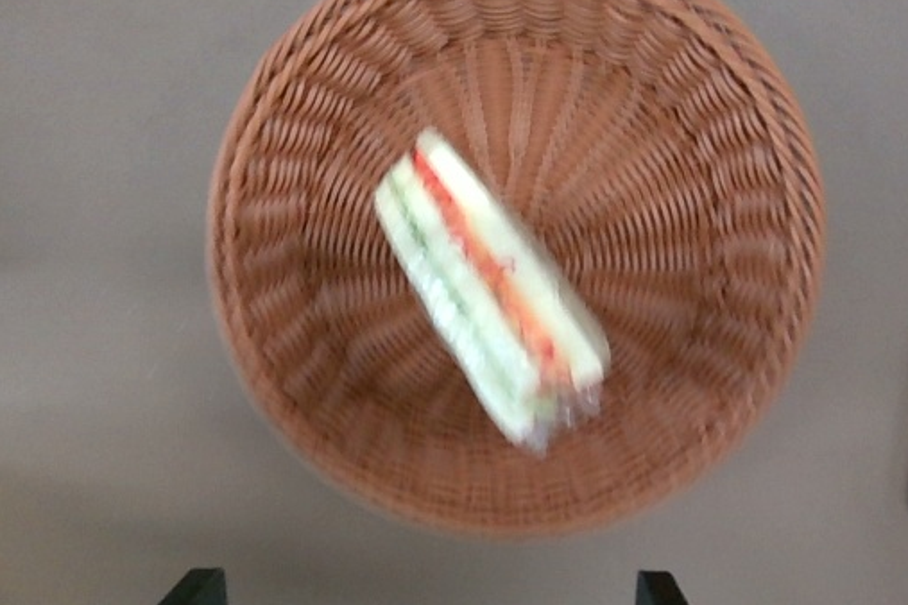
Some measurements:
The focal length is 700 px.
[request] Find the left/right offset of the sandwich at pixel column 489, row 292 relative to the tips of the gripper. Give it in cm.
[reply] Just about 1.4 centimetres to the right.
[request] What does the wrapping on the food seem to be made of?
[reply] clear plastic
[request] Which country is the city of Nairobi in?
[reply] Kenya
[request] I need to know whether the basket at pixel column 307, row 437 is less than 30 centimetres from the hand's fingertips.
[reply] yes
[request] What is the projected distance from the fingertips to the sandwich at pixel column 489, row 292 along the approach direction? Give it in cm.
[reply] 14.1 centimetres or so.
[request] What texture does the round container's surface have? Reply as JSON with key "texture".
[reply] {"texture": "woven"}
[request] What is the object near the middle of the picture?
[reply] a wrapped sandwich
